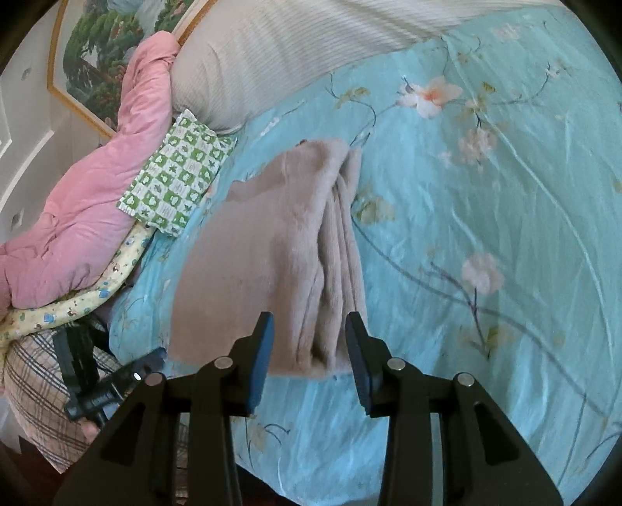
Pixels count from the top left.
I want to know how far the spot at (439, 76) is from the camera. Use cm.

25.7 cm

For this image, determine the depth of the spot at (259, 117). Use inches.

22.7 in

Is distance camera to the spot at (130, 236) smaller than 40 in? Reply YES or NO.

YES

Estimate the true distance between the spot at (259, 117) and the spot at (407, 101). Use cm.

44.1 cm

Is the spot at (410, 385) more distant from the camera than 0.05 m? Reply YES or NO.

YES

